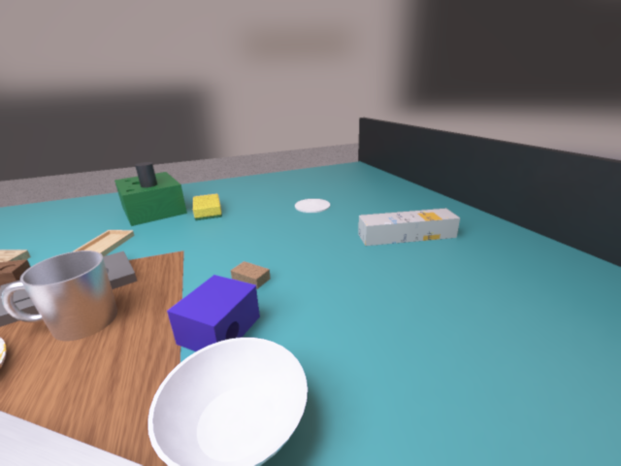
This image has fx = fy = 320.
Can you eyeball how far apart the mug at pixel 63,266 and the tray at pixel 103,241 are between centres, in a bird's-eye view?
9.6 inches.
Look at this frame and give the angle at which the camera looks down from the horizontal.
25 deg.
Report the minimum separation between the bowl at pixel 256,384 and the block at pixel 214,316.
0.6 inches.
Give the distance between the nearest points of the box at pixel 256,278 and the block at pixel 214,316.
2.1 inches.
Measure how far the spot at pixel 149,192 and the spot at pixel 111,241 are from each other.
5.3 inches.
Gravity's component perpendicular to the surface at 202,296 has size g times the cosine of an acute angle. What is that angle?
0 deg.
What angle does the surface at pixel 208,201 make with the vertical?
90 deg.
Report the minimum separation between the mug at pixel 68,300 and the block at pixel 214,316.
4.2 inches.
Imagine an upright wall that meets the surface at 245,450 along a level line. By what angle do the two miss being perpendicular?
5 deg.
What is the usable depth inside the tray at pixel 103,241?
0.3 inches.
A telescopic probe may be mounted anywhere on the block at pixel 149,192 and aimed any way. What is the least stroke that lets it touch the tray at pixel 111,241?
1.7 inches.
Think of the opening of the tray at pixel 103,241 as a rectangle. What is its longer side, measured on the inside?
3.8 inches.
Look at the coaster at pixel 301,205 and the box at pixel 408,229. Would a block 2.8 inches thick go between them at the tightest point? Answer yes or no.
Yes.
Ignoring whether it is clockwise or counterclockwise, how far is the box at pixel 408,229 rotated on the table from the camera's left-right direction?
8 deg.
